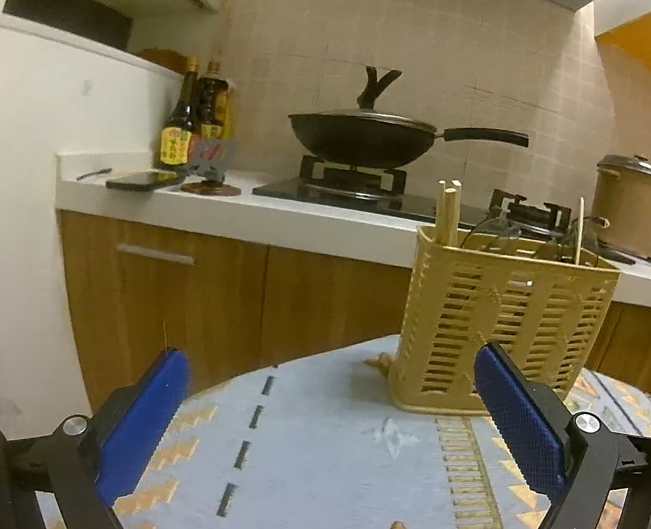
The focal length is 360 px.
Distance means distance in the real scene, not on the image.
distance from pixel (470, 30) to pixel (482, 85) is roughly 0.178 meters
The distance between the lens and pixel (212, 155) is 0.491 meters.
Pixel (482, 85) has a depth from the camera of 0.890 meters.
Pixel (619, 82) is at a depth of 0.807 meters.
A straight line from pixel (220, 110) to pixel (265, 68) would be 0.218 meters long.
